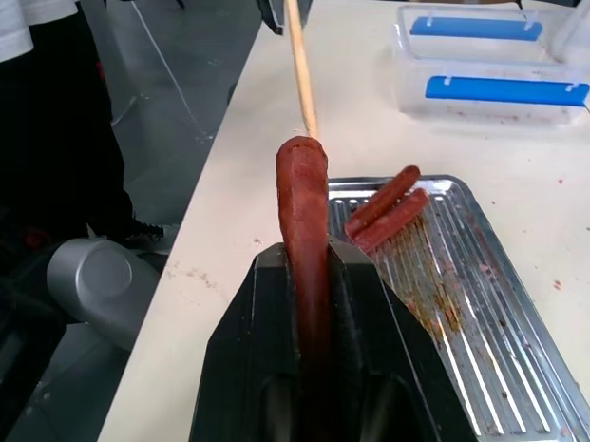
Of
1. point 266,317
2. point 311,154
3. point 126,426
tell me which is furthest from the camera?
point 126,426

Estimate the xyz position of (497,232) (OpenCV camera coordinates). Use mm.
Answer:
(154, 9, 288)

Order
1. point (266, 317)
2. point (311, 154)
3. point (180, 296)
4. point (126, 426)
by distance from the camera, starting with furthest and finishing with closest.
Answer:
point (180, 296)
point (126, 426)
point (311, 154)
point (266, 317)

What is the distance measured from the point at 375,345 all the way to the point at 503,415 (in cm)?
18.7

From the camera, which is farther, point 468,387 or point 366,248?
point 366,248

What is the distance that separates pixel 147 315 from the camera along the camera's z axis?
24.7 centimetres

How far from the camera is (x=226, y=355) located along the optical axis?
6.0 cm

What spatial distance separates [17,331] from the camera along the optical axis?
31.6 cm

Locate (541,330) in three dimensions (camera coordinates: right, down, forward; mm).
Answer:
(147, 65, 225)

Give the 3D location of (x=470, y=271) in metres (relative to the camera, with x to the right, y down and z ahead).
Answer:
(0.119, 0.034, 0.256)

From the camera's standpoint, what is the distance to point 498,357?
21.6 cm

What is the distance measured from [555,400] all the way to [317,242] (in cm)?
20.2

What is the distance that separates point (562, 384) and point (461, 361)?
53mm

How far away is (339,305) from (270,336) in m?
0.016

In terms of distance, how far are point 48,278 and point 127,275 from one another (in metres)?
0.074

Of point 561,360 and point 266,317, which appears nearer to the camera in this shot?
point 266,317

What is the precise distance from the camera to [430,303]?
239 mm

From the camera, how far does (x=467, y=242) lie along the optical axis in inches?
10.67

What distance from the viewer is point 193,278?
0.266 metres

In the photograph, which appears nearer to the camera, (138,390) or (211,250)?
(138,390)

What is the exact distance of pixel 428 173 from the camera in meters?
0.333

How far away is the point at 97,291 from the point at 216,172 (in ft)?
0.580

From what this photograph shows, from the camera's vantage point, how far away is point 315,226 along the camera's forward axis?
85 mm
